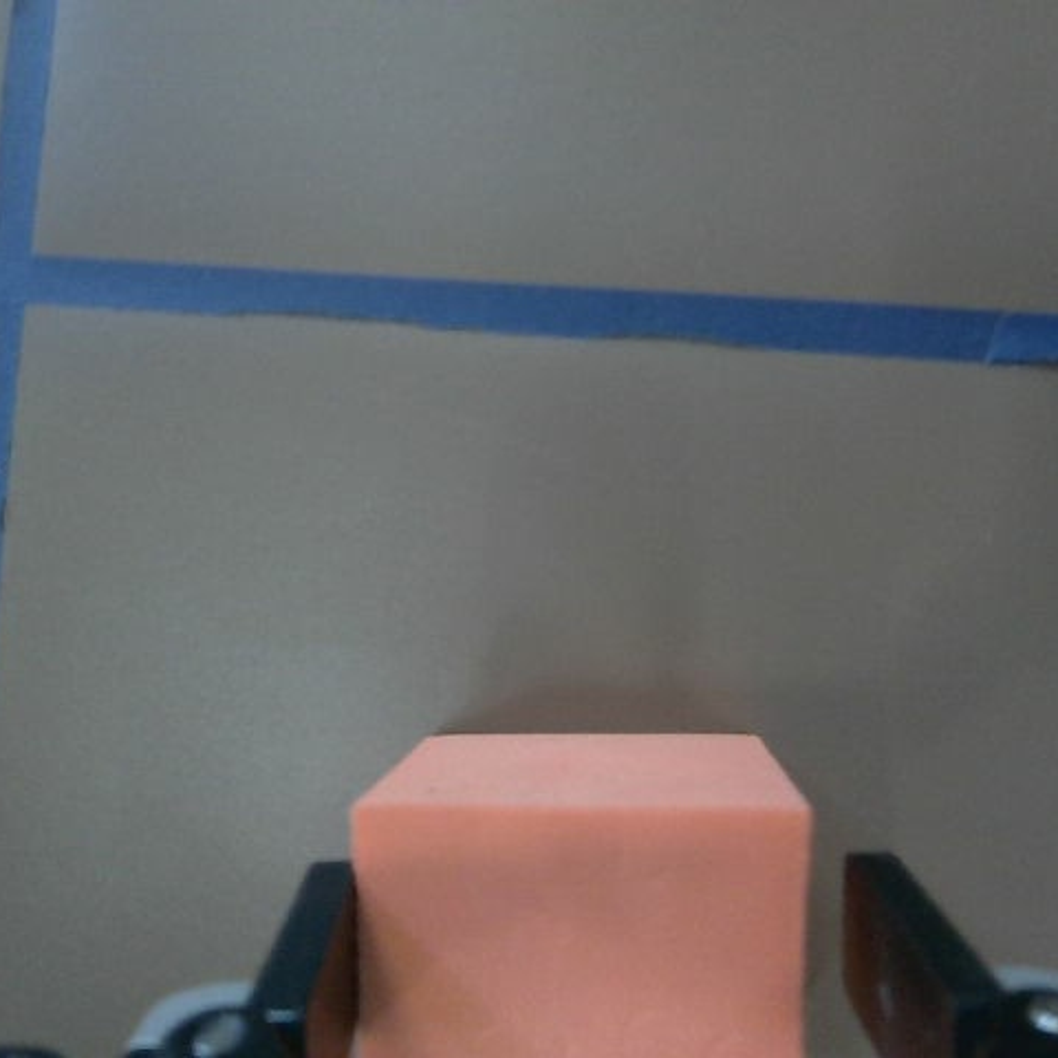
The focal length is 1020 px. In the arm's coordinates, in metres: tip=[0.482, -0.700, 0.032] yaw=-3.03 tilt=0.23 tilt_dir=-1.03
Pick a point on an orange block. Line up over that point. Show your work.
Orange block: pixel (574, 893)
Spot straight below the gripper: (598, 901)
Gap right in the picture ≈ -0.002 m
Gap up in the picture ≈ 0.005 m
Picture right, in the arm's axes = (cos(yaw), sin(yaw)) = (cos(-3.03), sin(-3.03)) = (-0.994, -0.111)
Picture up, in the arm's axes = (-sin(yaw), cos(yaw)) = (0.111, -0.994)
Move = gap right × picture right + gap up × picture up = -0.002 × (-0.994, -0.111) + 0.005 × (0.111, -0.994) = (0.003, -0.005) m
New position = tip + move = (0.482, -0.700) + (0.003, -0.005) = (0.485, -0.705) m
Length of the move = √(0.003² + (-0.005)²) = 0.006 m
Lined up before moving (within 0.02 m)? 0.006 < 0.02, so yes
